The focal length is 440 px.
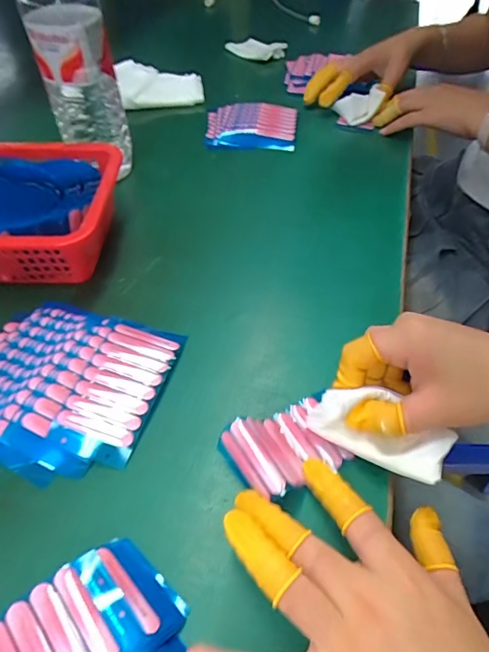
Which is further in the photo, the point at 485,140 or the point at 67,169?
the point at 485,140

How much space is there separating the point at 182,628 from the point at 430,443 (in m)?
0.172

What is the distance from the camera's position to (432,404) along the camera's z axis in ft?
0.835

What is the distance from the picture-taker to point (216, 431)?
11.86 inches

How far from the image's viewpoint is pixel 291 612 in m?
0.202

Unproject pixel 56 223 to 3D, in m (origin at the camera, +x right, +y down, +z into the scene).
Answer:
(-0.156, -0.085, 0.373)

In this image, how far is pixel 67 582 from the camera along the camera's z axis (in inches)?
8.68

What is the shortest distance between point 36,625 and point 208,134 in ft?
1.809

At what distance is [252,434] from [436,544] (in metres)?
0.121

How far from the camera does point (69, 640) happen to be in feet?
0.664

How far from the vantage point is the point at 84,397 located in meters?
0.304

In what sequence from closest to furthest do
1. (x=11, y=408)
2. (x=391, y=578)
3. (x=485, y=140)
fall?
(x=391, y=578) < (x=11, y=408) < (x=485, y=140)

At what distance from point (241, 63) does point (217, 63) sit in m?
0.086

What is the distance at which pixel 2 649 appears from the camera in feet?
0.661

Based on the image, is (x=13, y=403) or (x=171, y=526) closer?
(x=171, y=526)

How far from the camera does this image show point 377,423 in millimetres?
261

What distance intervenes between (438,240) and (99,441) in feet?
1.760

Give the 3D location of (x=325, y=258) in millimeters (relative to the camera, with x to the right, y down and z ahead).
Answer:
(121, -99, 651)

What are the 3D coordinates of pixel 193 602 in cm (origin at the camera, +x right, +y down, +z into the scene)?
(-2.7, 14.9, 23.6)

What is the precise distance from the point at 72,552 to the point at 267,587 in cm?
12.1

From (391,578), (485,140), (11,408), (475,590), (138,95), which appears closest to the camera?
(391,578)

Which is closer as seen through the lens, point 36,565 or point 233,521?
point 233,521

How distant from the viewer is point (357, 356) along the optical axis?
0.274m
